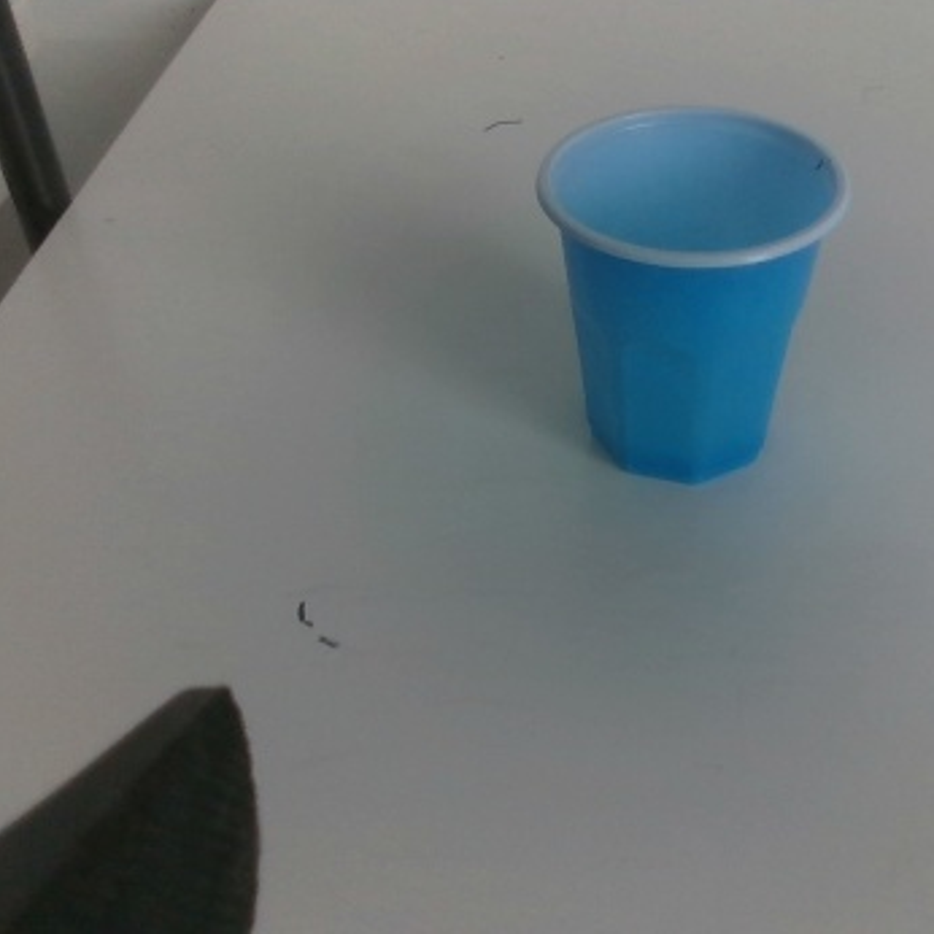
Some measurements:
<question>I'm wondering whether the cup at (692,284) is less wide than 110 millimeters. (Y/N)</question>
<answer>Y.</answer>
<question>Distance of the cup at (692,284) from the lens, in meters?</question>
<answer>0.269 meters.</answer>
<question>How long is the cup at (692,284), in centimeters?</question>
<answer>9.1 centimeters.</answer>
